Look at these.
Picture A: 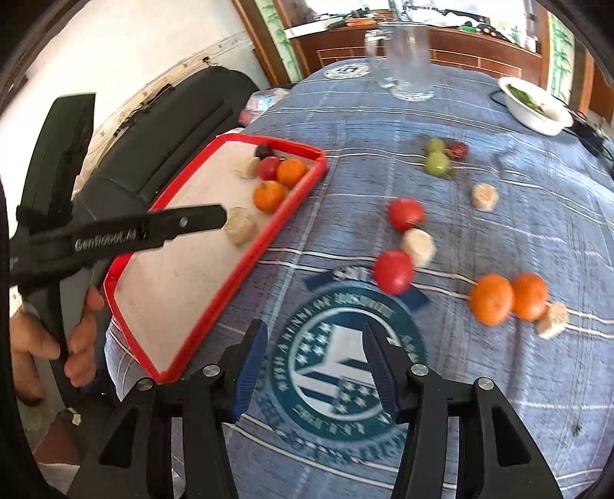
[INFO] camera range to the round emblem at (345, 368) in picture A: 16 cm.
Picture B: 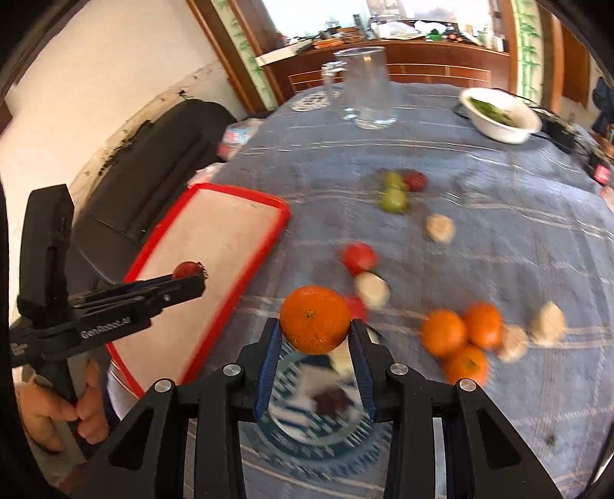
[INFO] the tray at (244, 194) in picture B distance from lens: 31 cm.
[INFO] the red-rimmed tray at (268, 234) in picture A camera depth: 22 cm.
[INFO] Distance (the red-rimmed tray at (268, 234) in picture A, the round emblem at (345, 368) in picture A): 13 cm.
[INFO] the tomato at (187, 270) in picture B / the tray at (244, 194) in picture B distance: 17 cm.
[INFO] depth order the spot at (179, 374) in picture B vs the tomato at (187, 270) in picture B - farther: The spot at (179, 374) in picture B.
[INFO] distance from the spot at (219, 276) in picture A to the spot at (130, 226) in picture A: 15 cm.
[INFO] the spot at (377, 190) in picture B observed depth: 28 cm.
